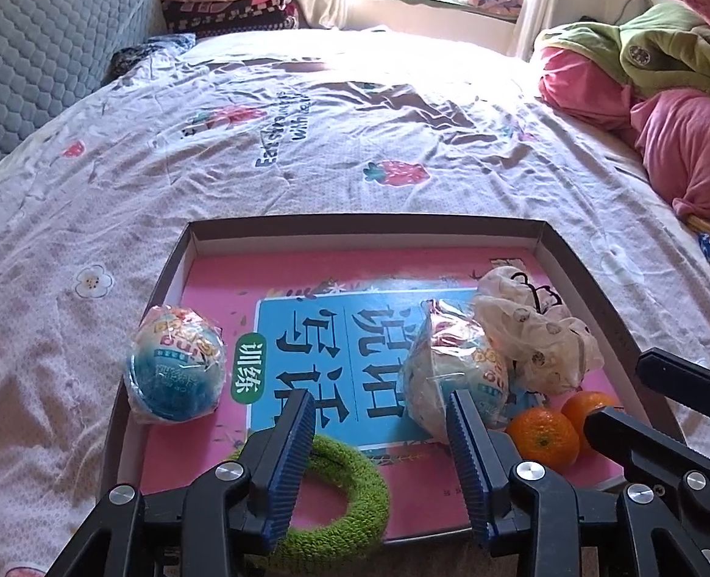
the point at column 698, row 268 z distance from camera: 32 centimeters
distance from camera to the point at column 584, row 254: 32 centimeters
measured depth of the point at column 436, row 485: 16 centimeters
